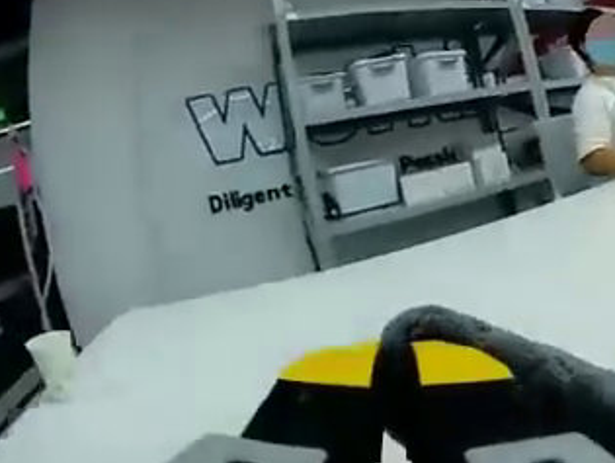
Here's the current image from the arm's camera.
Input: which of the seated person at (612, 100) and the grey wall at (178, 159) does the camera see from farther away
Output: The grey wall.
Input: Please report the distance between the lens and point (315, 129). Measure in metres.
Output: 2.602 metres.
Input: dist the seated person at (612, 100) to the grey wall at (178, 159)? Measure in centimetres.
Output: 234.8 centimetres.
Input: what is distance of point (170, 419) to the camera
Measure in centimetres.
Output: 40.6 centimetres.
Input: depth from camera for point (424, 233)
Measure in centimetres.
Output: 269.0 centimetres.
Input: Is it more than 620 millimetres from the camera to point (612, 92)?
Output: Yes.
